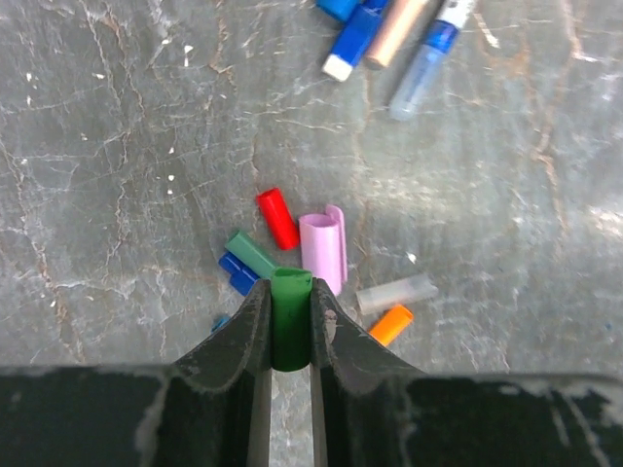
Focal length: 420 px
Prompt: Estimate the true distance between the surface at <119, 67> and the surface at <466, 34>. Measure in cm.
Response: 15.9 centimeters

Prompt: Measure the straight-line distance from the surface at <3, 294> to the surface at <31, 108>. Measure in cm.
Response: 10.5 centimeters

Prompt: Let me know the depth of the surface at <31, 108>. Measure in cm.
Response: 19.3 centimeters

Prompt: If you measured from the camera, would the surface at <466, 34> or the surface at <468, 266> be closer?
Response: the surface at <466, 34>

Prompt: the camera and the surface at <479, 86> less than 8.5 centimeters apart?
Response: no

Prompt: Depth to the surface at <162, 348>, please. Measure in cm.
Response: 24.1 centimeters

Prompt: closest to cam between the surface at <119, 67> and the surface at <3, 294>?
Response: the surface at <119, 67>

